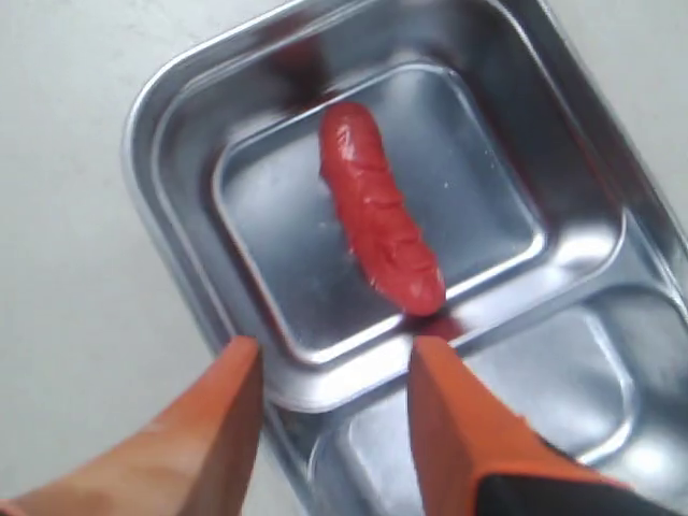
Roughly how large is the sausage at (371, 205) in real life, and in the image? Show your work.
Physical size ~ 9.1 cm
Edges: (329, 109), (421, 315)
Size in the image = sqrt((421 - 329)**2 + (315 - 109)**2) = 226 px
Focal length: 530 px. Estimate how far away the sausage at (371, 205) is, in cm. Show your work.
Depth = focal length * physical size / size in the image = 530 * 9.1 / 226 = 21.3 cm
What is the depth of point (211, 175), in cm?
23.0
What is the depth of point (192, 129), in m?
0.201
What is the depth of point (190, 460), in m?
0.070
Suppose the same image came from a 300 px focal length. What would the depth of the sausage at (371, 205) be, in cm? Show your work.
Depth = focal length * physical size / size in the image = 300 * 9.1 / 226 = 12.1 cm
